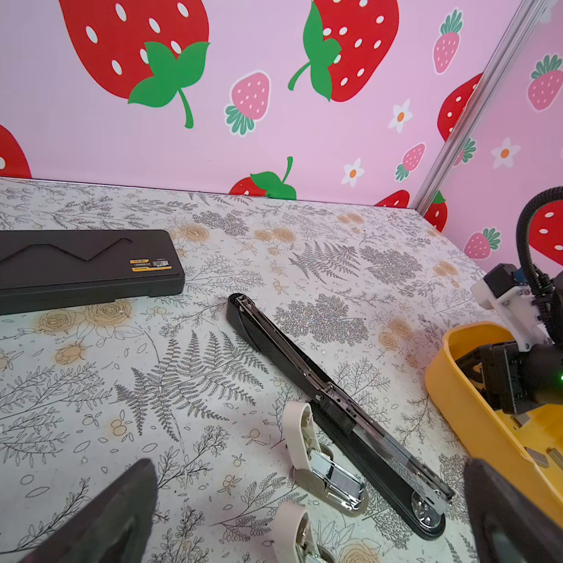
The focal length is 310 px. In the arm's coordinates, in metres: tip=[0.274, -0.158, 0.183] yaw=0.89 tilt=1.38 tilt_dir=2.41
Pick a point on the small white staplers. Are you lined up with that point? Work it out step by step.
Small white staplers: pixel (324, 463)
Spot straight below the gripper: below the picture
Offset right in the picture: about 0.061 m
Offset up in the picture: about 0.084 m
Picture right, in the arm's axes = (cos(yaw), sin(yaw)) = (cos(0.89), sin(0.89)) = (0.629, 0.777)
Picture up, in the arm's axes = (-sin(yaw), cos(yaw)) = (-0.777, 0.629)
Move = offset right * picture right + offset up * picture up = 0.061 * (0.629, 0.777) + 0.084 * (-0.777, 0.629) = (-0.027, 0.100) m
Goal = tip + move = (0.274, -0.158) + (-0.027, 0.100) = (0.247, -0.058) m
Distance to move = sqrt((-0.027)^2 + 0.100^2) = 0.104 m
Lined up (within 0.02 m)? 0.104 >= 0.02, so no
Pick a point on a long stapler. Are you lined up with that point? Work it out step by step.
Long stapler: pixel (339, 419)
Spot straight below the gripper: below the picture
Offset right in the picture: about 0.077 m
Offset up in the picture: about 0.124 m
Picture right, in the arm's axes = (cos(yaw), sin(yaw)) = (cos(0.89), sin(0.89)) = (0.629, 0.777)
Picture up, in the arm's axes = (-sin(yaw), cos(yaw)) = (-0.777, 0.629)
Move = offset right * picture right + offset up * picture up = 0.077 * (0.629, 0.777) + 0.124 * (-0.777, 0.629) = (-0.048, 0.138) m
Goal = tip + move = (0.274, -0.158) + (-0.048, 0.138) = (0.226, -0.020) m
Distance to move = sqrt((-0.048)^2 + 0.138^2) = 0.146 m
Lined up (within 0.02 m)? 0.146 >= 0.02, so no
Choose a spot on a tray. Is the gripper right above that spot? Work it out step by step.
Tray: pixel (460, 405)
Spot straight below the gripper: below the picture
Offset right in the picture: about 0.212 m
Offset up in the picture: about 0.154 m
Picture right, in the arm's axes = (cos(yaw), sin(yaw)) = (cos(0.89), sin(0.89)) = (0.629, 0.777)
Picture up, in the arm's axes = (-sin(yaw), cos(yaw)) = (-0.777, 0.629)
Move = offset right * picture right + offset up * picture up = 0.212 * (0.629, 0.777) + 0.154 * (-0.777, 0.629) = (0.014, 0.262) m
Goal = tip + move = (0.274, -0.158) + (0.014, 0.262) = (0.288, 0.104) m
Distance to move = sqrt(0.014^2 + 0.262^2) = 0.262 m
Lined up (within 0.02 m)? 0.262 >= 0.02, so no
